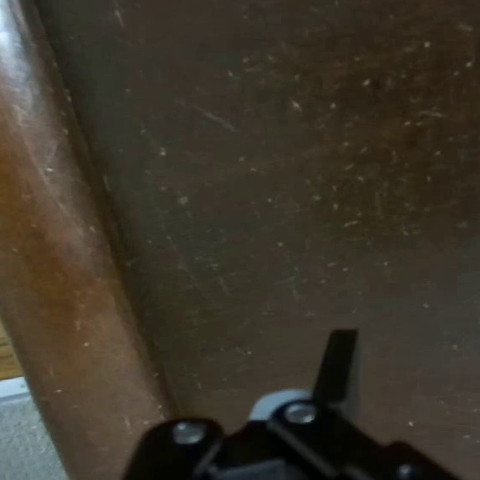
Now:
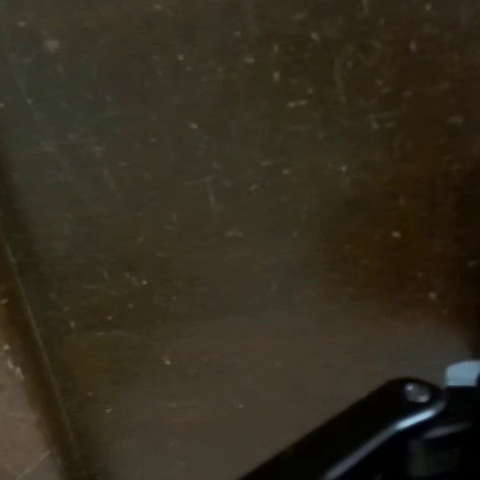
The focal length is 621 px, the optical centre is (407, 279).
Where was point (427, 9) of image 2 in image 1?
[436, 154]
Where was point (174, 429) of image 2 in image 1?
hidden
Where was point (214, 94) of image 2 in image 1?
[293, 222]
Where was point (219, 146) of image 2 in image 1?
[298, 256]
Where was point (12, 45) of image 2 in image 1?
[156, 202]
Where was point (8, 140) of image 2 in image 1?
[154, 264]
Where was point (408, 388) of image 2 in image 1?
on the gripper
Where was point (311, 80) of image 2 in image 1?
[359, 207]
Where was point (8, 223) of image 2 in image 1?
[154, 319]
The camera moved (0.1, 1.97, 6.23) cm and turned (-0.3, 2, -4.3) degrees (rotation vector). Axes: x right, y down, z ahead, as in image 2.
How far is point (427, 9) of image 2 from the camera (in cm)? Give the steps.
Same point in image 1: (436, 154)
Lens distortion: small
With the camera's turn undone = (436, 154) rotated by (0.3, -2, 4.3) degrees = (424, 152)
Parallax in y = 152 - 9 = 143 px
Pixels from centre = 152 - 279 = -127 px
Depth = (focal length × move down - pixels from centre × move ahead) / parallax = (621 × 1.97 - (-127) × 6.23) / 143 = (1223.37 - (-791.21)) / 143 = 2014.58 / 143 = 14.1 cm
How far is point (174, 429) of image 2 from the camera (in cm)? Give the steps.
Same point in image 1: hidden, so can't triangulate
Depth by eye ≈ 17.4 cm
